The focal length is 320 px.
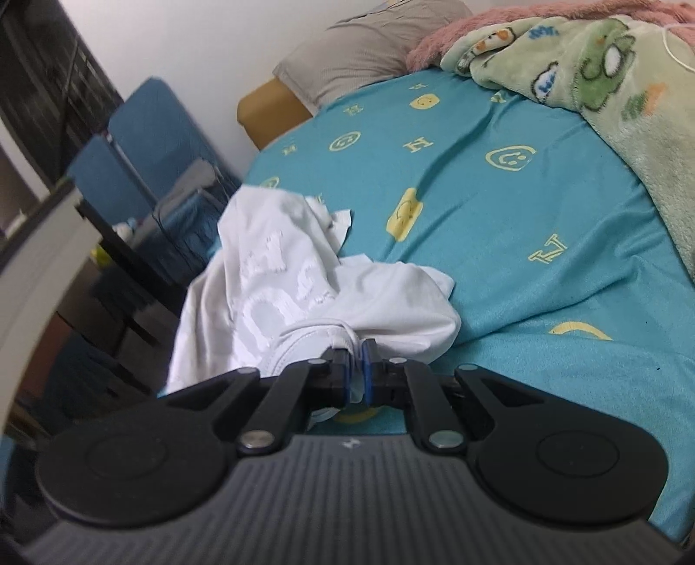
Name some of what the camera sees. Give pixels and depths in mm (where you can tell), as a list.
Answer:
- grey pillow (356, 57): 838 mm
- green blanket (608, 74)
- white garment (278, 296)
- blue chair (148, 131): 1084 mm
- bed (500, 209): 324 mm

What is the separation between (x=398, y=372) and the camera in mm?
101

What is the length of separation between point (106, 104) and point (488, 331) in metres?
1.729

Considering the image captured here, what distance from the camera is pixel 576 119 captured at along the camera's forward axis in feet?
1.175

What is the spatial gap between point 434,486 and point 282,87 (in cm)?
117.3

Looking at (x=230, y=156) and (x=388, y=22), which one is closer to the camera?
(x=388, y=22)

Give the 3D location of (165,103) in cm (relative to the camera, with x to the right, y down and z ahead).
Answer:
(-77.4, -68.8, 104.2)

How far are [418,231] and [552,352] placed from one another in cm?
19.0

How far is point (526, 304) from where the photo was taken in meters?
0.217

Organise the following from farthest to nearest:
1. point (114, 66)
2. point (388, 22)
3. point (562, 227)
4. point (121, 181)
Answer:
point (121, 181) > point (114, 66) > point (388, 22) > point (562, 227)

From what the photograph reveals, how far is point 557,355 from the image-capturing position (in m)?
0.185

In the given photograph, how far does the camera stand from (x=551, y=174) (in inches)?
12.95

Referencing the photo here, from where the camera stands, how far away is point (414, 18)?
30.80 inches

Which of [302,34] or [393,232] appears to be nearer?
[393,232]

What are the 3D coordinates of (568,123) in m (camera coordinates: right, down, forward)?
(0.318, -0.218, 0.365)

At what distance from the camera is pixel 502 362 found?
20.3cm

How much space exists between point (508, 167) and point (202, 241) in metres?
0.979

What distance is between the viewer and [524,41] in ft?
1.399
